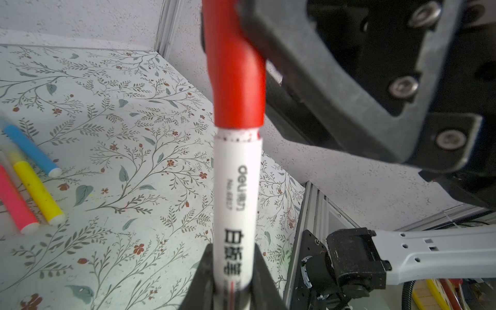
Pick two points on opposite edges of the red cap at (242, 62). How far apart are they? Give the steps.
Actual span ≈ 1.6 cm
Opposite edges: (207, 66), (264, 60)
Span in the image = √((264 - 207)² + (66 - 60)²) = 57 px
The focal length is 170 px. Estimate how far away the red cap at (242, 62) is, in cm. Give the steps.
Depth = focal length · actual span / span in the image = 170 · 1.6 / 57 = 4.8 cm
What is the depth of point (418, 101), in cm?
6.1
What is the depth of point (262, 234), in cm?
38.1
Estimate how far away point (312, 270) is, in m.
0.346
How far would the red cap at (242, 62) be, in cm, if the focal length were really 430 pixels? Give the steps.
Depth = focal length · actual span / span in the image = 430 · 1.6 / 57 = 12.1 cm
